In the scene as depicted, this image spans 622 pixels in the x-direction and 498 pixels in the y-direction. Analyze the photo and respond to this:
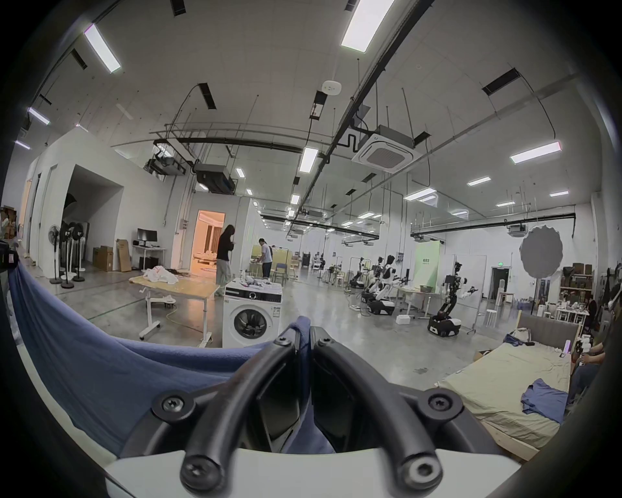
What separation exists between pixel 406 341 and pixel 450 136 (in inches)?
223.65

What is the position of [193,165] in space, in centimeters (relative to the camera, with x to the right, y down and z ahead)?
(-396.1, -282.3, 498.8)

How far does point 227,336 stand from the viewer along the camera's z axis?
5.454ft

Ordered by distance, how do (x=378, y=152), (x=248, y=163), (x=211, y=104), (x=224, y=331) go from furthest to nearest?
(x=248, y=163) > (x=211, y=104) > (x=378, y=152) > (x=224, y=331)

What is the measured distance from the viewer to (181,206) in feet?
17.666

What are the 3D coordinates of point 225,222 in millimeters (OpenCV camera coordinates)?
(-3167, -1010, 6301)

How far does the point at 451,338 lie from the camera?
8.921 ft

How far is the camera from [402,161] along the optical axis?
9.876 ft

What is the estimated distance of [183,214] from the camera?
558.2 cm

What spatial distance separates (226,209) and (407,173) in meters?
7.393

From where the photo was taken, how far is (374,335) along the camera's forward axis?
3.001 meters

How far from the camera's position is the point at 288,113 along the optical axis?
448.3 centimetres

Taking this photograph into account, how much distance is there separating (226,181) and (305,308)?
15.641 feet

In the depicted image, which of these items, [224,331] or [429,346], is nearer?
[224,331]

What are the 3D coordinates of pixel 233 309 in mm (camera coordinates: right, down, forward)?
(-787, 603, 1688)

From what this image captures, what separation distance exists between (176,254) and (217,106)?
5125 mm

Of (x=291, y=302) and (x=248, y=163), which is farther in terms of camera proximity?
(x=248, y=163)

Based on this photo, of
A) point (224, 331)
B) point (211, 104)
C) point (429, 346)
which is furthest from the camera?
point (211, 104)

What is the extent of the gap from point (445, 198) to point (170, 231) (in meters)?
11.914

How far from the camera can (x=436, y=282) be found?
4229mm

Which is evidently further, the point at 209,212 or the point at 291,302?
the point at 209,212

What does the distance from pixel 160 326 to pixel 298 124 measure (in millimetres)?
6103

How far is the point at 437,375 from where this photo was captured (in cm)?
158.4
